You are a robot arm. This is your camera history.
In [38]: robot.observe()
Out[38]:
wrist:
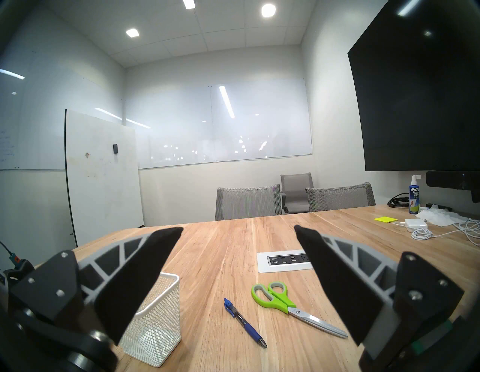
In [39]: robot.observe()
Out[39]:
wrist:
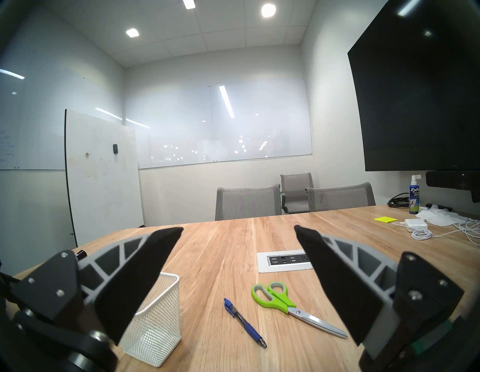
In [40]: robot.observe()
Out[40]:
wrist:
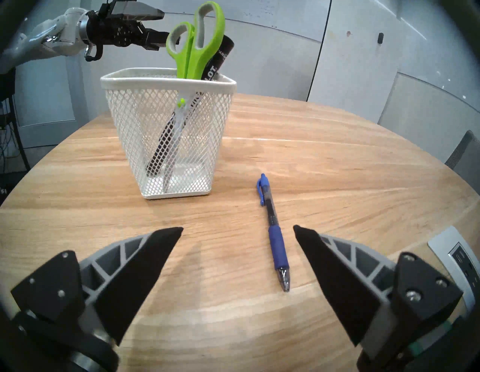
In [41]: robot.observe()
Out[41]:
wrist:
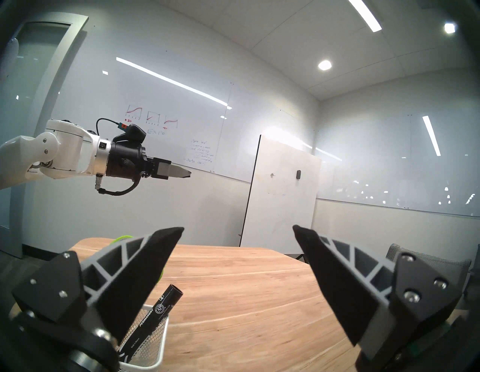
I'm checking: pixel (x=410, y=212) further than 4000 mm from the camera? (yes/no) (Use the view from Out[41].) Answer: no
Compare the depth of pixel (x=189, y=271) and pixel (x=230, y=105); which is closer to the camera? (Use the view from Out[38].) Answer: pixel (x=189, y=271)
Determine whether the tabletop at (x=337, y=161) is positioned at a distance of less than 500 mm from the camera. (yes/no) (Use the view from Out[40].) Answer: yes
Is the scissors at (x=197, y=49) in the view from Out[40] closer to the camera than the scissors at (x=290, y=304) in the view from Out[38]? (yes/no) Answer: yes
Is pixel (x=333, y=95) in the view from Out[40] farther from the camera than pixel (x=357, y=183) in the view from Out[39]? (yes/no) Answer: yes
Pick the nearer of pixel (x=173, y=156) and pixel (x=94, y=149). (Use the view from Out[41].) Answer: pixel (x=94, y=149)
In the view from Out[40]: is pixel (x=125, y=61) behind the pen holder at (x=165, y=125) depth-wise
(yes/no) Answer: yes
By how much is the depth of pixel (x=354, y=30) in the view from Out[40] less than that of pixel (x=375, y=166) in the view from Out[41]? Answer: 741 mm
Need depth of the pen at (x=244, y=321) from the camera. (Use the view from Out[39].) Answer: 278 mm
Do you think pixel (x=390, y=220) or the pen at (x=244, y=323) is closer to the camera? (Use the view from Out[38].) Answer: the pen at (x=244, y=323)
